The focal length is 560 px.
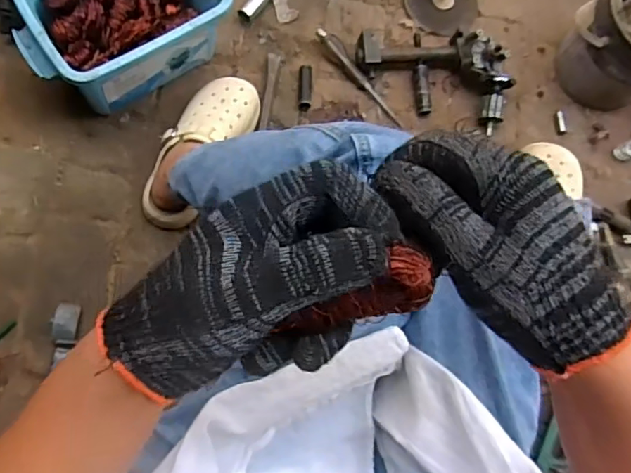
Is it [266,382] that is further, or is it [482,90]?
[482,90]

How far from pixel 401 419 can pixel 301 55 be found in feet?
2.168

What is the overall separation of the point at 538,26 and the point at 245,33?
0.490m

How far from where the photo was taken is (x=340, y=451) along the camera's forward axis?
17.25 inches

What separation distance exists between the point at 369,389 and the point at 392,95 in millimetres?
589

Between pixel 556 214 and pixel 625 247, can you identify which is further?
pixel 625 247

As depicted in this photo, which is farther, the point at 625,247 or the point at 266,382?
the point at 625,247

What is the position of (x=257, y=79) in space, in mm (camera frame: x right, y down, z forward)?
(-96, -255, 908)

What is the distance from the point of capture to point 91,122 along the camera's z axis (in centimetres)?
83.9

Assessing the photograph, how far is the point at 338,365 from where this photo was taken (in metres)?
0.421

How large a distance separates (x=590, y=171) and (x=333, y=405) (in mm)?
699

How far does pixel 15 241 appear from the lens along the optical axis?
790 millimetres

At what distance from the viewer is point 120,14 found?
2.582 ft

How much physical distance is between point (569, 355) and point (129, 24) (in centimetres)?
74.8

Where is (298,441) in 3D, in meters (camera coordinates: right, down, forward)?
(-0.014, 0.157, 0.427)

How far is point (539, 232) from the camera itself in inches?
9.78

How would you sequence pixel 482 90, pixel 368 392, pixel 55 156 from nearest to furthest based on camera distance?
pixel 368 392, pixel 55 156, pixel 482 90

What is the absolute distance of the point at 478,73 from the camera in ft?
2.966

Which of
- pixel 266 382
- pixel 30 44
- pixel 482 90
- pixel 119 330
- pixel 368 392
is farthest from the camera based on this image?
pixel 482 90

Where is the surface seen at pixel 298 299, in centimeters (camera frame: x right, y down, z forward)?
(-0.7, 2.6, 22.9)

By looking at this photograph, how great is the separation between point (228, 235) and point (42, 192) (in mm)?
684

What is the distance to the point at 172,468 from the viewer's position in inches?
13.54

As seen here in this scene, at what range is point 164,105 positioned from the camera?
2.888 feet
